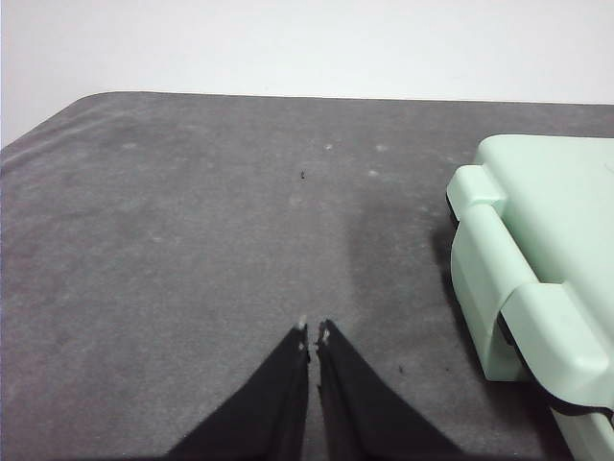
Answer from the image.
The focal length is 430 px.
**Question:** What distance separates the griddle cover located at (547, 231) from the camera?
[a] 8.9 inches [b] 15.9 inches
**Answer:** [a] 8.9 inches

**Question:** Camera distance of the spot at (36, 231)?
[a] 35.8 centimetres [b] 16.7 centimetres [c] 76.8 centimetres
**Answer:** [a] 35.8 centimetres

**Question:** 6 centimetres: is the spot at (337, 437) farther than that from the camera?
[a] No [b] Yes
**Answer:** [b] Yes

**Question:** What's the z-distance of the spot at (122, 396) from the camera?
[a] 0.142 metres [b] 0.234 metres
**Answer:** [b] 0.234 metres

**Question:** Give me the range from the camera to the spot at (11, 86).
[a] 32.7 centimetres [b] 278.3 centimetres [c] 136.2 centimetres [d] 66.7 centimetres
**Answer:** [d] 66.7 centimetres

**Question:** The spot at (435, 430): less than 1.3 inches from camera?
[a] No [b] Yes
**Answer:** [a] No

